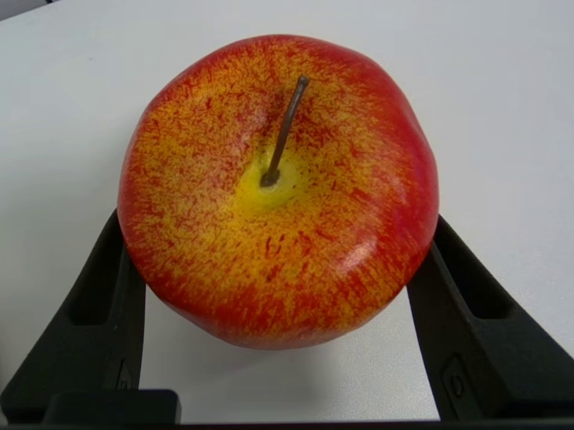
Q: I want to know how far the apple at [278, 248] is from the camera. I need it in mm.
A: About 73 mm
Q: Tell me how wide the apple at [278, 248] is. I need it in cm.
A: About 6.7 cm
